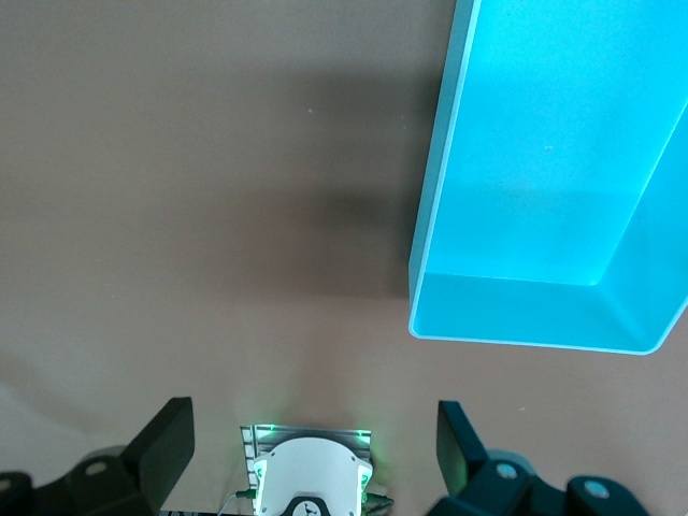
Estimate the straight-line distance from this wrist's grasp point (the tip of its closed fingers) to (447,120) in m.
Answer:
0.23

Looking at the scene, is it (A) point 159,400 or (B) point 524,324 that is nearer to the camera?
(B) point 524,324

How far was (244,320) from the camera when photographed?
1.688 feet

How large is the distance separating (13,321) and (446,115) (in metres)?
0.58

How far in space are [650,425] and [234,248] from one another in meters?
0.64

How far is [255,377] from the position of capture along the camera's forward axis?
568mm

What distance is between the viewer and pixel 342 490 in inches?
23.11

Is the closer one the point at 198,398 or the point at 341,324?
the point at 341,324

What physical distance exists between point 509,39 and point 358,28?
0.13m

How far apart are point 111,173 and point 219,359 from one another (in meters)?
0.27

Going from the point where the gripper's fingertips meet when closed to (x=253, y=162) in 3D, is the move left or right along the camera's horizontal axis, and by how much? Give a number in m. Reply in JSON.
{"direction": "left", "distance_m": 0.081}

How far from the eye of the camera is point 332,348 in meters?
0.54

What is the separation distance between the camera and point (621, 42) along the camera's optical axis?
0.34 metres

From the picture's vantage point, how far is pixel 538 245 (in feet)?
1.47

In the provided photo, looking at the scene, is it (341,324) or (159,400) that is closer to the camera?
(341,324)

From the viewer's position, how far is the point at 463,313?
1.369ft

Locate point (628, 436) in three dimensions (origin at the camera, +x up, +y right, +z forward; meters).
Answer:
(-0.265, 0.422, 0.616)

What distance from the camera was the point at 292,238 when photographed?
45.2 centimetres

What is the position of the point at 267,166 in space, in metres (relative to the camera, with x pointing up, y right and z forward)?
(0.092, -0.078, 0.409)

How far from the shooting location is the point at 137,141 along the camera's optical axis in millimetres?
399

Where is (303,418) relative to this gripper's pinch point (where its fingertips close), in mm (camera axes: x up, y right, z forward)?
(-174, -52, 447)

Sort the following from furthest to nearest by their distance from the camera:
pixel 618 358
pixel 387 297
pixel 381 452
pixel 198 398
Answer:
pixel 381 452
pixel 198 398
pixel 618 358
pixel 387 297

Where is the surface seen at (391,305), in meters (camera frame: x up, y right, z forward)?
(-0.055, 0.054, 0.497)

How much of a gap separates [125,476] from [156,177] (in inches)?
14.48

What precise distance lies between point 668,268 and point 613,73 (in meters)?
0.18

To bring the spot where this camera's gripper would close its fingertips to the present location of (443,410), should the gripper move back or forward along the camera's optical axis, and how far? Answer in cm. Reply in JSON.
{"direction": "back", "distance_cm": 2.3}

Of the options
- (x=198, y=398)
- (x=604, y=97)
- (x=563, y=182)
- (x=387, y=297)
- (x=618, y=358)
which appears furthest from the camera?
(x=198, y=398)
